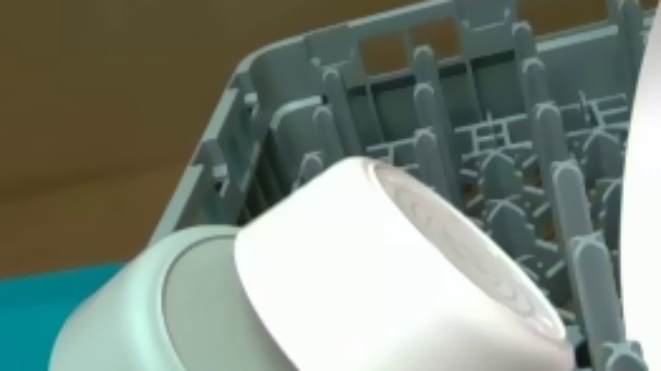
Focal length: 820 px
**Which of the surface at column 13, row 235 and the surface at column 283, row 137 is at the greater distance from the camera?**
The surface at column 13, row 235.

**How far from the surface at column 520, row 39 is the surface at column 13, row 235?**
415 mm.

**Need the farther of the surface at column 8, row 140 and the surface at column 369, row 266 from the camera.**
The surface at column 8, row 140.

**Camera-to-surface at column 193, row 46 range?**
625 mm.

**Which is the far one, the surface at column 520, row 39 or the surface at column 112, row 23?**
The surface at column 112, row 23.

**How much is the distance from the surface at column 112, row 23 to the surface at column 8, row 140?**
161 mm.

